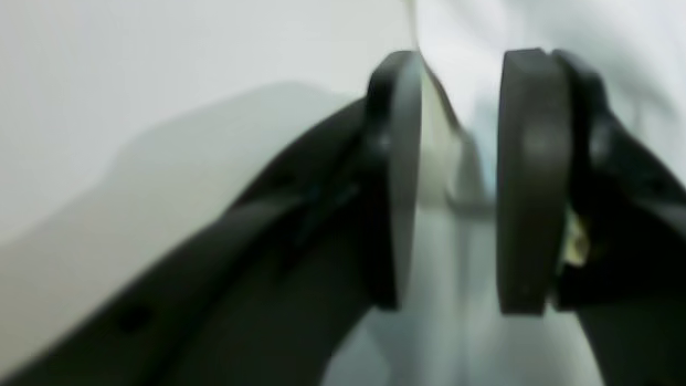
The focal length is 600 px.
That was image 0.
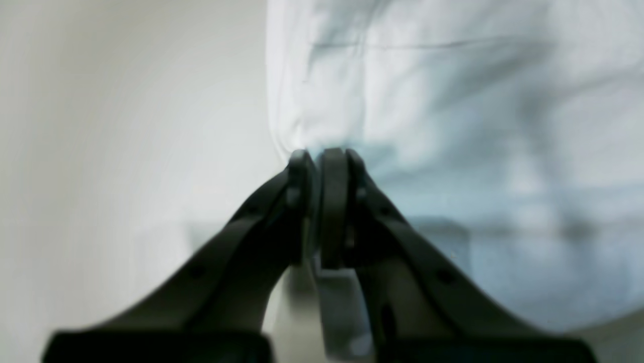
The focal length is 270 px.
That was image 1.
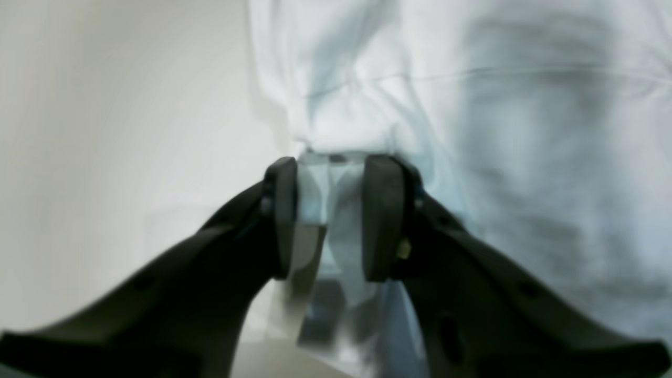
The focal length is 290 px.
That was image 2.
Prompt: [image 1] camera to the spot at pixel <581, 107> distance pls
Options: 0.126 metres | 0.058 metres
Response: 0.126 metres

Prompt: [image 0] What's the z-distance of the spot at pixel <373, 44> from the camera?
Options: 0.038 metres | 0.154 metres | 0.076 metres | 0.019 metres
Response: 0.154 metres

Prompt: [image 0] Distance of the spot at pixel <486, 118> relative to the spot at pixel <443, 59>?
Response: 0.020 metres

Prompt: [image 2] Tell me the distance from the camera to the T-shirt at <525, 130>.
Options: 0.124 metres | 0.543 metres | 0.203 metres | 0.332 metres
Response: 0.124 metres

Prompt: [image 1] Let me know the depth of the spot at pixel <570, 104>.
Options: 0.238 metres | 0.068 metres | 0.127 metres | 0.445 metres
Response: 0.127 metres

